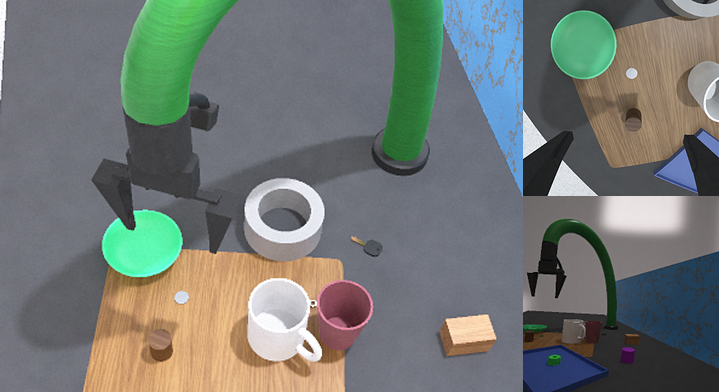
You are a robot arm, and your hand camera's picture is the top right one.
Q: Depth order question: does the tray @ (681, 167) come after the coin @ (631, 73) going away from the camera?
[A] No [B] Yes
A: [B] Yes
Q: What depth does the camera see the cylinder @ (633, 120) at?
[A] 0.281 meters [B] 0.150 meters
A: [A] 0.281 meters
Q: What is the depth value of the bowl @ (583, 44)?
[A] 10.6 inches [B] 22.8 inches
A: [A] 10.6 inches
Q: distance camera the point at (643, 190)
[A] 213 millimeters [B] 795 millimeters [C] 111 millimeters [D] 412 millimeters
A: [D] 412 millimeters
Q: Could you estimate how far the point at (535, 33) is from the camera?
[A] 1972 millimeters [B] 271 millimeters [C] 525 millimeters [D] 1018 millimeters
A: [B] 271 millimeters
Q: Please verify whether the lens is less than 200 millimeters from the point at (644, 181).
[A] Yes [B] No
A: [B] No
